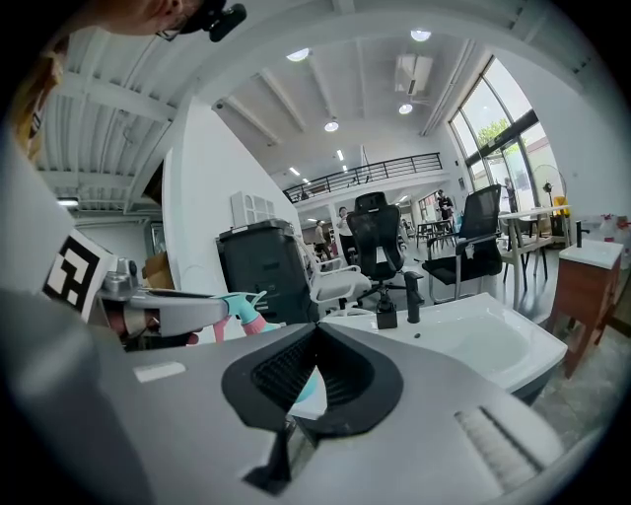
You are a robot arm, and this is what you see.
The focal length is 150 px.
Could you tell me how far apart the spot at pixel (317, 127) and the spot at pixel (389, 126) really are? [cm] 271 centimetres
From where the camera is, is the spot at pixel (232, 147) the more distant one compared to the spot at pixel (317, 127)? No
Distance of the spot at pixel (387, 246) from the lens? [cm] 134 centimetres
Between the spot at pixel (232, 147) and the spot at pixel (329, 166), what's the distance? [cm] 417 centimetres
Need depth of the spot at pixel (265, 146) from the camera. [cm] 537 centimetres
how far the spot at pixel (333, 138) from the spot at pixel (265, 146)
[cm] 285 centimetres
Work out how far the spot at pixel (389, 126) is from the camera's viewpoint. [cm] 424 centimetres
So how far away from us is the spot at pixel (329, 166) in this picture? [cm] 561 centimetres
